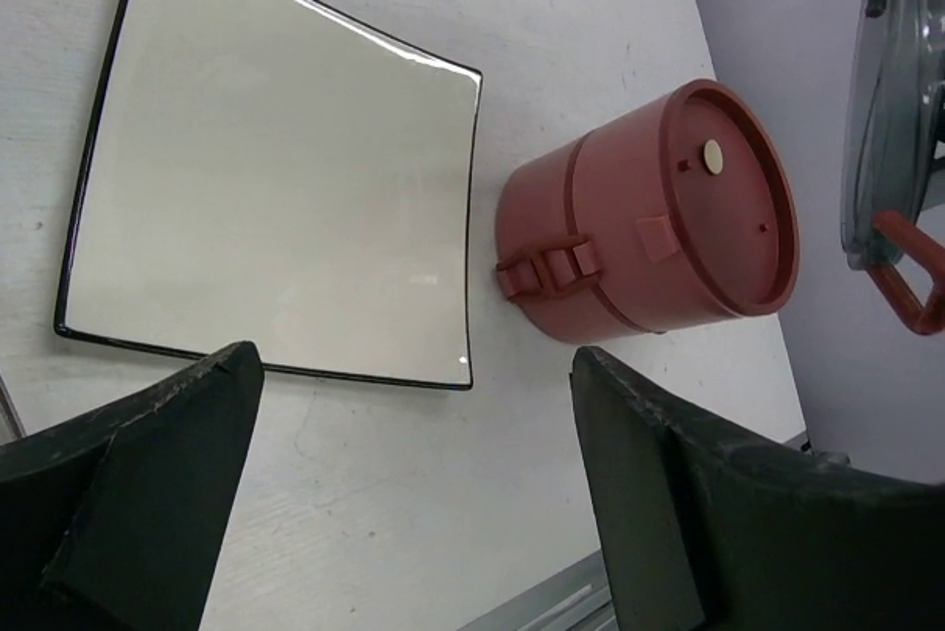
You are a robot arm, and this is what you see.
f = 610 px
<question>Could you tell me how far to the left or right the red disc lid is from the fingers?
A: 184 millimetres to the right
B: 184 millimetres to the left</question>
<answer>A</answer>
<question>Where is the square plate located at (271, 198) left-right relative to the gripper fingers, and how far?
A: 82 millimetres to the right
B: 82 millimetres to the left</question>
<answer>B</answer>
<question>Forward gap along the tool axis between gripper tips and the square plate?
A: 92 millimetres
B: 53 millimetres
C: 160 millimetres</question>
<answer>C</answer>
